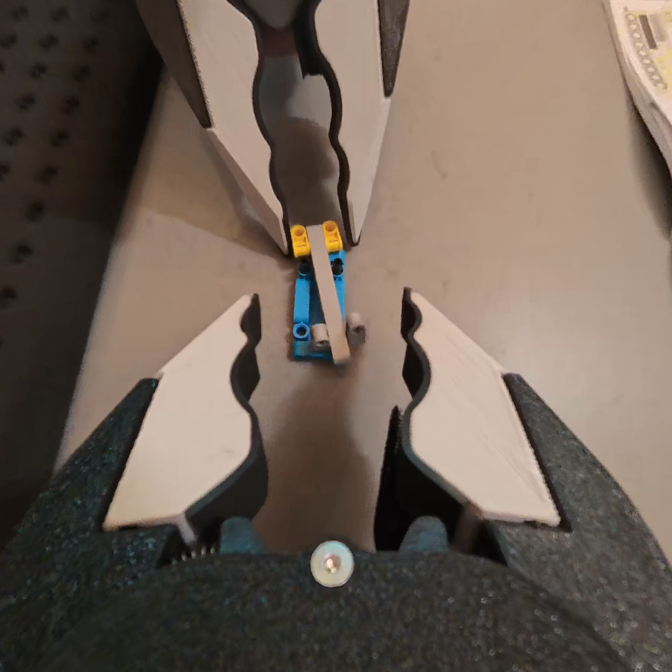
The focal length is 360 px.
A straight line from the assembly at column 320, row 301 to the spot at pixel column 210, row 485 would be 12.1 centimetres long.
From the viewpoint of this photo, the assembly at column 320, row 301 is 17.8 centimetres away.
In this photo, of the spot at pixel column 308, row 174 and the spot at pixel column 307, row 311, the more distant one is the spot at pixel column 308, row 174.
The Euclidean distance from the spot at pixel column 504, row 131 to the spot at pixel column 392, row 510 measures 21.8 centimetres.
